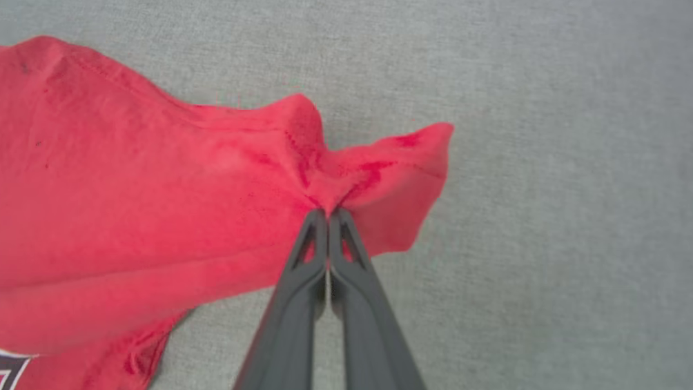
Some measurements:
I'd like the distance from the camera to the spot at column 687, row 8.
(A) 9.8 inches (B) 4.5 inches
A

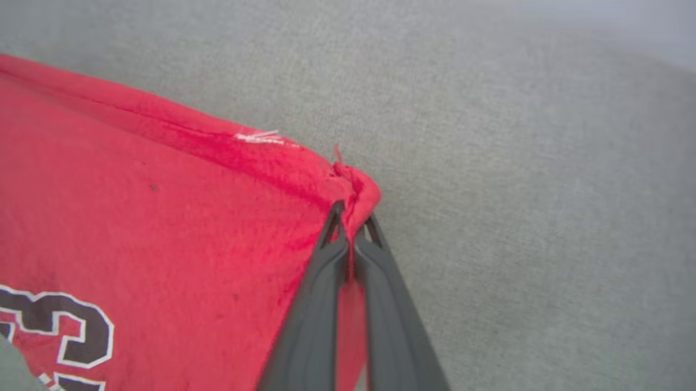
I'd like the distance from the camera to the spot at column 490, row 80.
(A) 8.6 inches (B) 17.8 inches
A

